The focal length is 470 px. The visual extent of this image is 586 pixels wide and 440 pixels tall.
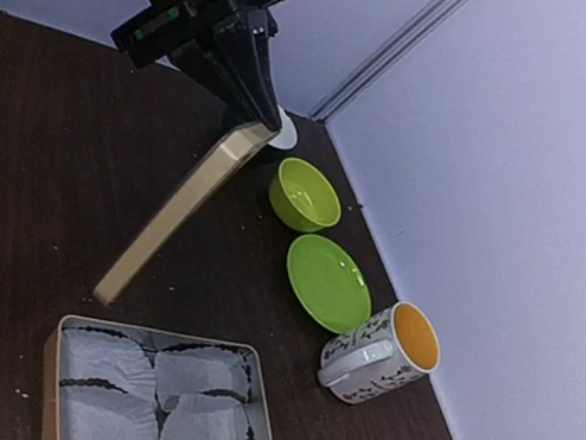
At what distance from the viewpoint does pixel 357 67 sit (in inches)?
35.29

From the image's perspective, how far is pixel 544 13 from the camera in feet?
2.172

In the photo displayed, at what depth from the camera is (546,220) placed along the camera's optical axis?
24.86 inches

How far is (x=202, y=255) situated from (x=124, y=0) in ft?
1.296

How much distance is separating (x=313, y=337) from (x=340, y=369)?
0.109 metres

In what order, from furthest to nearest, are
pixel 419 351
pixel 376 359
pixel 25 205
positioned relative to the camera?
pixel 419 351, pixel 376 359, pixel 25 205

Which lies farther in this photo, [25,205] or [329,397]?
[329,397]

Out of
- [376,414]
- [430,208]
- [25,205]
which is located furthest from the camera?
[430,208]

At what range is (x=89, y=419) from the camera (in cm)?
33.0

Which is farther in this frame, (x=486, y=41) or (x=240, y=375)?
(x=486, y=41)

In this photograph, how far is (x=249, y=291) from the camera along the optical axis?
1.783 ft

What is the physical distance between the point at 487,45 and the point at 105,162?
64.1 centimetres

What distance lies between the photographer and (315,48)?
82.0 centimetres

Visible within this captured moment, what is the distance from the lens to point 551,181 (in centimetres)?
63.4

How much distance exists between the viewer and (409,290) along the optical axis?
0.781m

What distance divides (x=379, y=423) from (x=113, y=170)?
445 millimetres

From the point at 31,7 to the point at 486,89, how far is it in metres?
0.721

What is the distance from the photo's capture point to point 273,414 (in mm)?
465

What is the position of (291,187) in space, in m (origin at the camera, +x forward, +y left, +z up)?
(0.689, 0.002, 0.048)

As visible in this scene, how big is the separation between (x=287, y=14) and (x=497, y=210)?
0.466 m

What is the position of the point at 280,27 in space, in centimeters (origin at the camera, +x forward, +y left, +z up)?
(75.7, 2.4, 32.7)

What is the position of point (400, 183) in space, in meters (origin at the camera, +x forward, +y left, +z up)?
(0.826, -0.191, 0.066)

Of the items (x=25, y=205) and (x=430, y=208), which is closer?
(x=25, y=205)
